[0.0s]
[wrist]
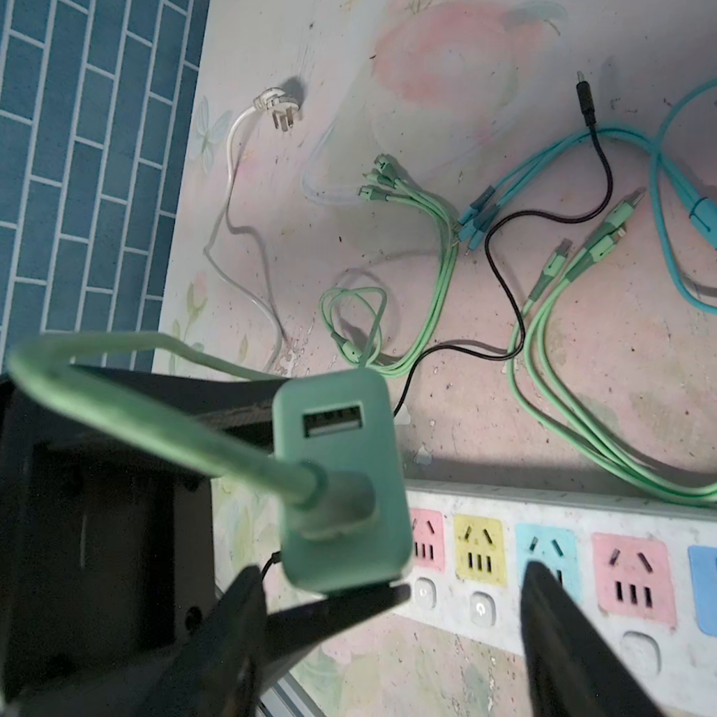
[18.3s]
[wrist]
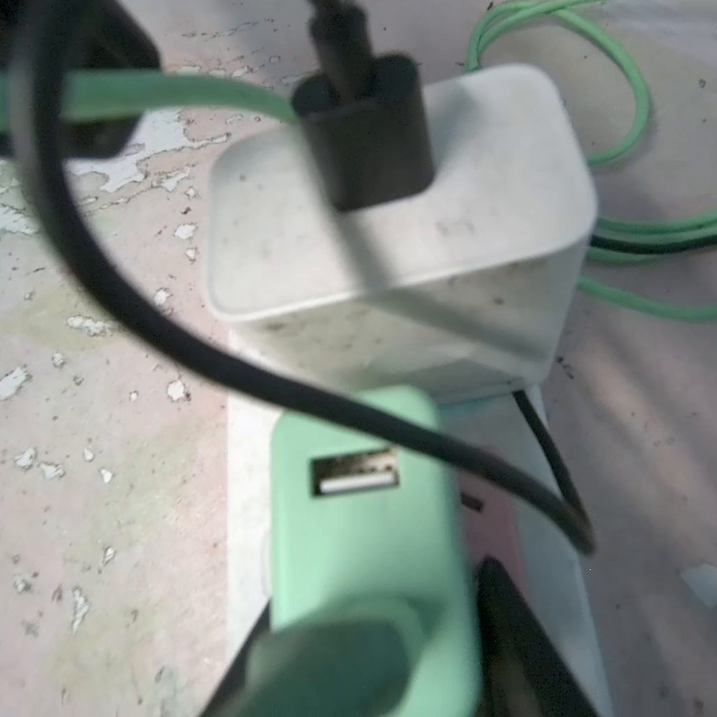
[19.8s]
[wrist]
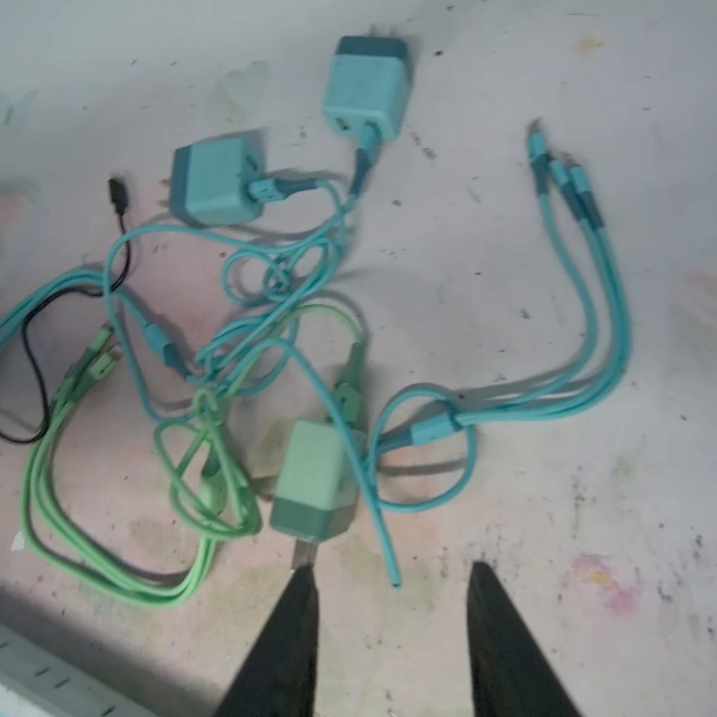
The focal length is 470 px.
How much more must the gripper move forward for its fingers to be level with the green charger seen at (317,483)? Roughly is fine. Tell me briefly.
About 86 millimetres, forward only.

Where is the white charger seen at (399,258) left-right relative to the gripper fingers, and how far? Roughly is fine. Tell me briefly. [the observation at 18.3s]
About 3 millimetres to the right, I think.

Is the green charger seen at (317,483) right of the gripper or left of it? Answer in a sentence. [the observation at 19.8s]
That's left.

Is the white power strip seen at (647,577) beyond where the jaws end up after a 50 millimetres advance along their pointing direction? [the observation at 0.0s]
yes

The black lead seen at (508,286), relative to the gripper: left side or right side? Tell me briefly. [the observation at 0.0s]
Right, no doubt.

